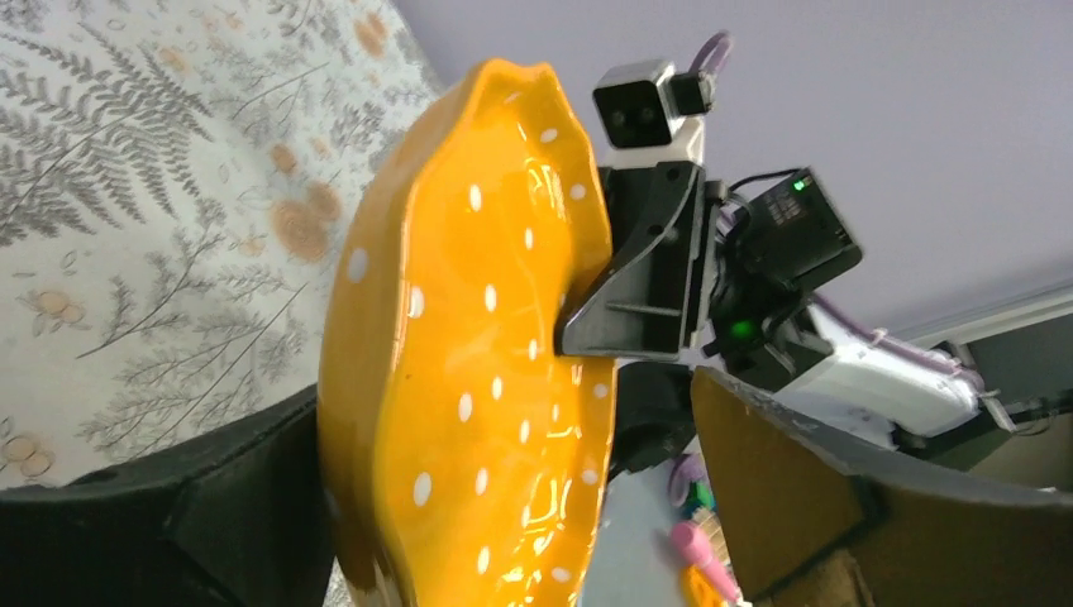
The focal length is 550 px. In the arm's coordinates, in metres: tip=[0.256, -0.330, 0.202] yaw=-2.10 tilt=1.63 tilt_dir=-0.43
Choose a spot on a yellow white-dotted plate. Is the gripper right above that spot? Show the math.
Yellow white-dotted plate: at (467, 424)
Where the gripper would land: (472, 402)
Gap right in the picture ≈ 0.003 m
Gap up in the picture ≈ -0.005 m
Picture right, in the arm's axes = (cos(yaw), sin(yaw)) = (cos(-2.10), sin(-2.10)) = (-0.505, -0.863)
Picture up, in the arm's axes = (-sin(yaw), cos(yaw)) = (0.863, -0.505)
Move = gap right * picture right + gap up * picture up = 0.003 * (-0.505, -0.863) + (-0.005) * (0.863, -0.505) = (-0.006, 0.000) m
Target = tip + move = (0.256, -0.330) + (-0.006, 0.000) = (0.250, -0.330) m
Length of the move = sqrt((-0.006)^2 + 0.000^2) = 0.006 m
Lined up (within 0.02 m)? 0.006 < 0.02, so yes
